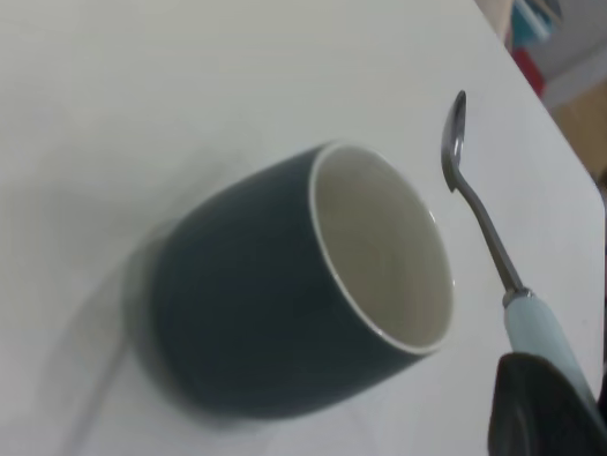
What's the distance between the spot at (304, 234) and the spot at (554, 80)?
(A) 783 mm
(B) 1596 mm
(B)
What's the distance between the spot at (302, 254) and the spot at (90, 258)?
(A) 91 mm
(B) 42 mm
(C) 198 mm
(A)
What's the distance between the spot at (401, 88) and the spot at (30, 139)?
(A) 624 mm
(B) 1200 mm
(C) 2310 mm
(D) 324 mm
(D)
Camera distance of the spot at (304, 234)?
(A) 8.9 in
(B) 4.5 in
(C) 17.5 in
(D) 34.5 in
(A)
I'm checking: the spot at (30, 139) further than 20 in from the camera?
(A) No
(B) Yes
(A)
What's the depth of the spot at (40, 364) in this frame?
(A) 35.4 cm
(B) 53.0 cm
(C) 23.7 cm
(C)
